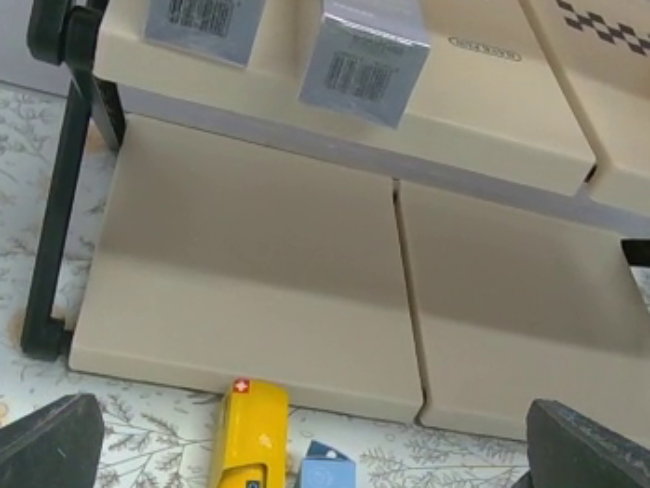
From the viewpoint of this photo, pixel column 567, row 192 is 35.5 centimeters away.
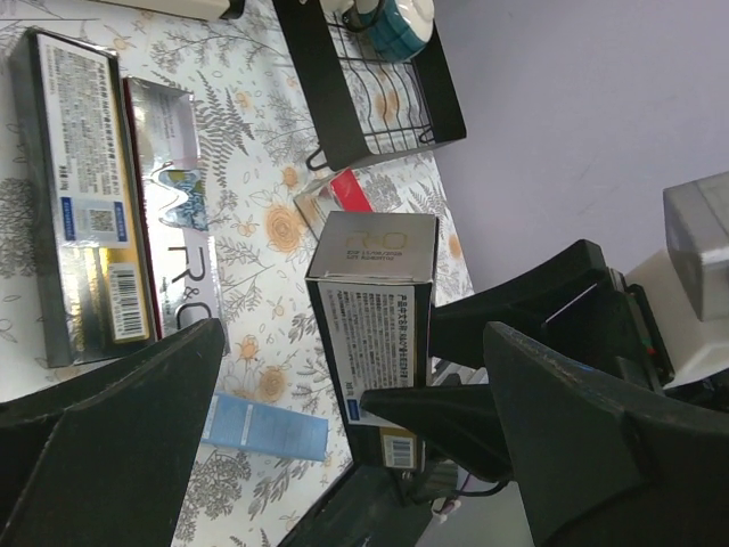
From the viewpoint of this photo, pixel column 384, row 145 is 55.4 centimeters away.
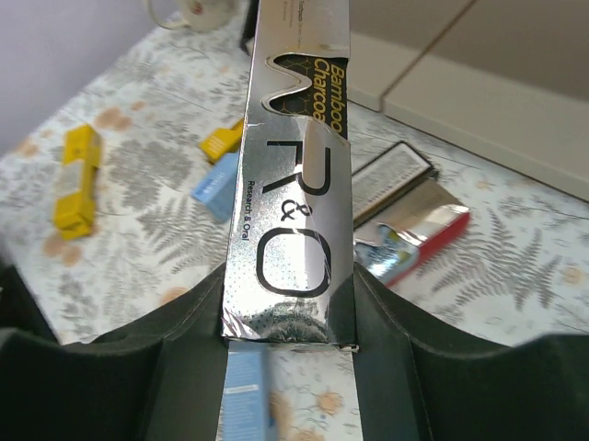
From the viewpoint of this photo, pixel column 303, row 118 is 14.7 centimeters away.
